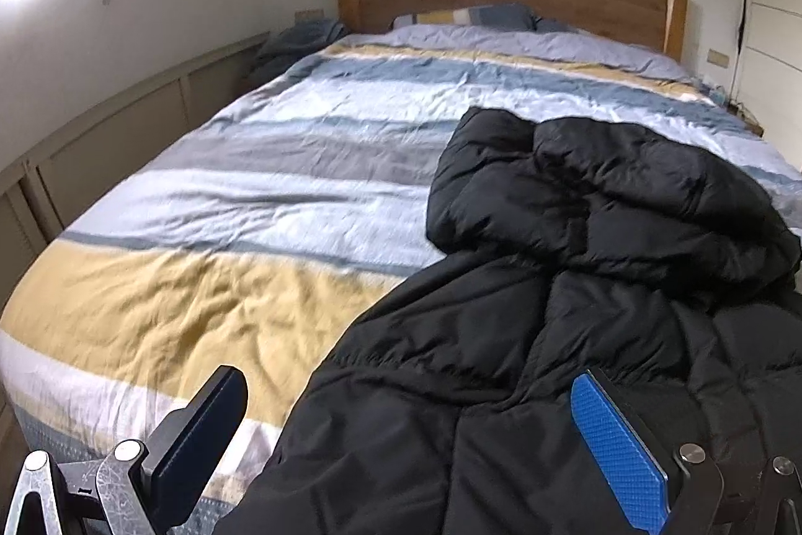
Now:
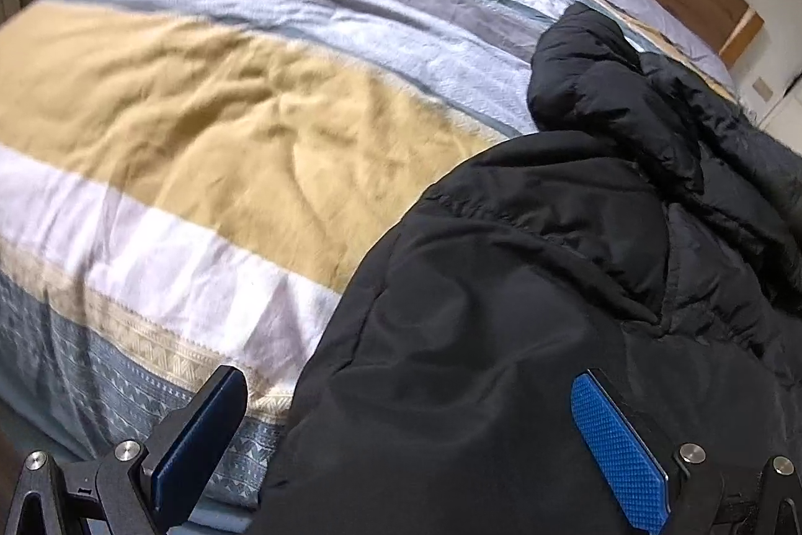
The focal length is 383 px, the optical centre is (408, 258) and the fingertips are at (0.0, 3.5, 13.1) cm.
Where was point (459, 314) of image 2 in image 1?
[324, 432]
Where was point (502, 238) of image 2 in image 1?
[360, 377]
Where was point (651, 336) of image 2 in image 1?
[493, 412]
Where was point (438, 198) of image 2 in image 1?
[332, 357]
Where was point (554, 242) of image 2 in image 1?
[408, 366]
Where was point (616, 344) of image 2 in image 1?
[447, 431]
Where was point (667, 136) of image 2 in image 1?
[533, 221]
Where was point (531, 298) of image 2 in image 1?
[379, 411]
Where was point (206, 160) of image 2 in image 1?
[203, 361]
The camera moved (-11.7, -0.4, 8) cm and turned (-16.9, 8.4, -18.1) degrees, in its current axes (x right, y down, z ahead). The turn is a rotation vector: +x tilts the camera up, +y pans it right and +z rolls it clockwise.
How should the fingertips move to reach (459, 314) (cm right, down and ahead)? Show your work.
Same point in image 1: (324, 432)
Lens distortion: too large to triangulate
Estimated depth ≈ 13.6 cm
Right of the camera = (x − centre x) × depth / focal length = (459 − 408) × 13.6 / 383 = 1.8 cm
Down from the camera = (y − centre y) × depth / focal length = (314 − 258) × 13.6 / 383 = 2.0 cm
Offset = (right, down, depth) − fingertips = (1.8, 2.0, 13.6) − (0.0, 3.5, 13.1) = (1.8, -1.5, 0.5) cm
Between the fingers? maybe
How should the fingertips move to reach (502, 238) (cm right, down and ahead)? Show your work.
Same point in image 1: (360, 377)
Lens distortion: small
Without the rotation = (360, 377) rotated by (16.9, -8.4, 18.1) degrees = (288, 235)
Shift in x = 288 − 502 = -214 px
Pixels from centre = 288 − 408 = -120 px
Depth = (focal length × move right − pixels from centre × move ahead) / shift = (383 × (-11.7) − (-120) × 8) / (-214) = (-4481.1 − (-960)) / (-214) = -3521.1 / (-214) = 16.5 cm
Right of the camera = (x − centre x) × depth / focal length = (502 − 408) × 16.5 / 383 = 4.0 cm
Down from the camera = (y − centre y) × depth / focal length = (238 − 258) × 16.5 / 383 = -0.9 cm
Offset = (right, down, depth) − fingertips = (4.0, -0.9, 16.5) − (0.0, 3.5, 13.1) = (4.0, -4.4, 3.4) cm
Between the fingers? no
